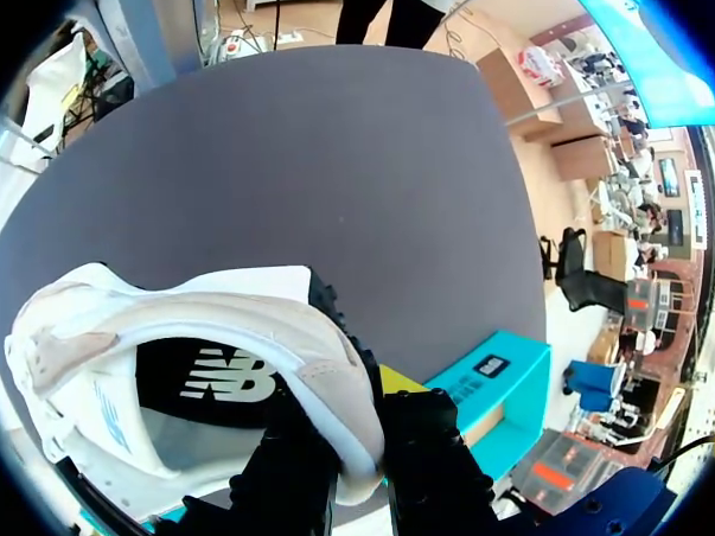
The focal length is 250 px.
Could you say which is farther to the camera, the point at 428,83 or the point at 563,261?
the point at 563,261

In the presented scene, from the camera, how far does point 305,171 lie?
32.6 centimetres

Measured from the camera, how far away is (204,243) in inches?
11.14

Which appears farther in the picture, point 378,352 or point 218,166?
point 378,352

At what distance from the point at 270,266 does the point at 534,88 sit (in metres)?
2.027

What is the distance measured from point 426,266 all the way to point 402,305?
0.075 metres

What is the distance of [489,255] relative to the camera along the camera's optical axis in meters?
0.455

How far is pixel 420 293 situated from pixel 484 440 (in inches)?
18.21

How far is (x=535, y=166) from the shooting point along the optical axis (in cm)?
172.4

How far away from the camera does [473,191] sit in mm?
436

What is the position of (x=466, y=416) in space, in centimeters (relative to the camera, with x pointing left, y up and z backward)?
(-15.8, -21.7, -29.4)

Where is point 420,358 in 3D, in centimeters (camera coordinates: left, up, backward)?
(-10.8, -15.6, -40.4)

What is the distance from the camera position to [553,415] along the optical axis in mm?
2220

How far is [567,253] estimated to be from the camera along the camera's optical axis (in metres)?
1.196

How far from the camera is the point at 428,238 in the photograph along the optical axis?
400mm

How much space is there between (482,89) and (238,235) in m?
0.639

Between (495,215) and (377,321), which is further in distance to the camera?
(495,215)

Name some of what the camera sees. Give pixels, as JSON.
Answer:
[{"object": "collar", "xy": [329, 359]}]
